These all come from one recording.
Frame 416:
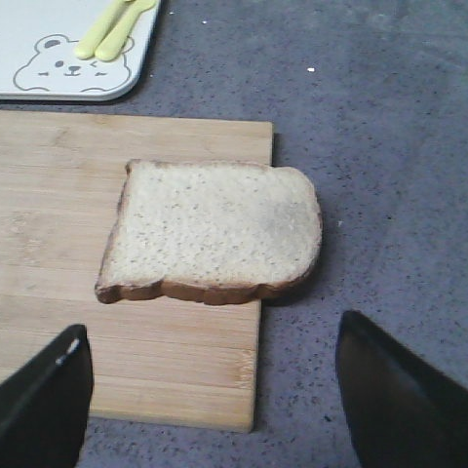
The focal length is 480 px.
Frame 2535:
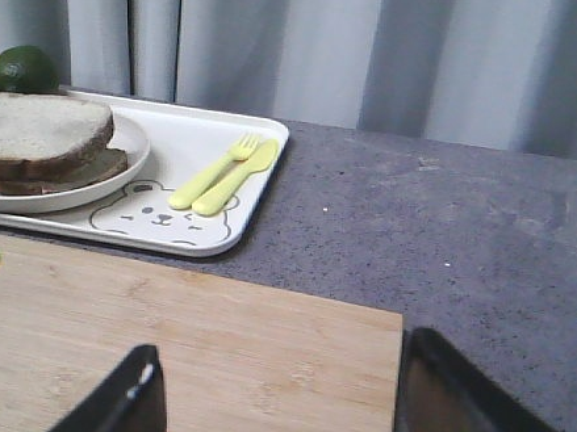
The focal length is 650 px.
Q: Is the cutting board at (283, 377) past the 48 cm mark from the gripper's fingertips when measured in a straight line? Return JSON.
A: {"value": false}
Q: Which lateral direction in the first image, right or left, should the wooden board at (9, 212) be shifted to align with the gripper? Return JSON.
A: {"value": "right"}
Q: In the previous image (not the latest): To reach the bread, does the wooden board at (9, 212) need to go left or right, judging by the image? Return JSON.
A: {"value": "right"}
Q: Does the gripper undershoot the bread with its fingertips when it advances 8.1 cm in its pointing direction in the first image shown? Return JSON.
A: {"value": true}
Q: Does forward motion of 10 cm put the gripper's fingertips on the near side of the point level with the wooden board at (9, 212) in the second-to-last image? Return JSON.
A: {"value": true}
